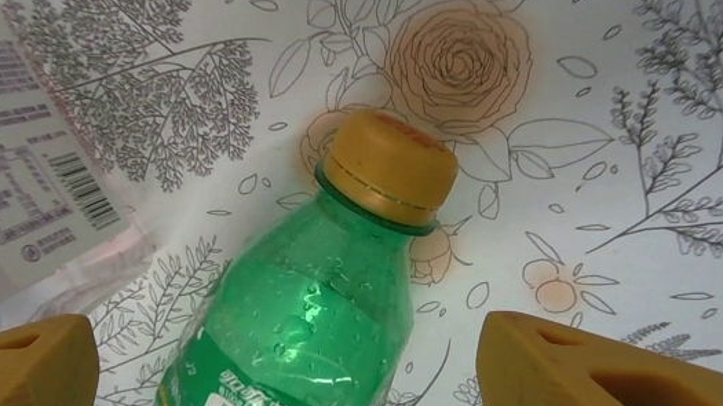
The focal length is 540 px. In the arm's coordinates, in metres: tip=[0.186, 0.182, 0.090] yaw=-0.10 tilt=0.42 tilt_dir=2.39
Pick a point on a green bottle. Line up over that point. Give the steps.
Green bottle: pixel (311, 324)
Where the gripper would land: (335, 266)
Offset right in the picture ≈ -0.004 m
Offset up in the picture ≈ -0.011 m
Picture right, in the arm's axes = (cos(yaw), sin(yaw)) = (cos(-0.10), sin(-0.10)) = (0.995, -0.100)
Picture up, in the arm's axes = (-sin(yaw), cos(yaw)) = (0.100, 0.995)
Move = offset right · picture right + offset up · picture up = -0.004 · (0.995, -0.100) + (-0.011) · (0.100, 0.995) = (-0.005, -0.011) m
Goal = tip + move = (0.186, 0.182) + (-0.005, -0.011) = (0.181, 0.171) m
Length of the move = √((-0.005)² + (-0.011)²) = 0.012 m
Lined up to begin with (within 0.02 m)? 0.012 < 0.02, so yes
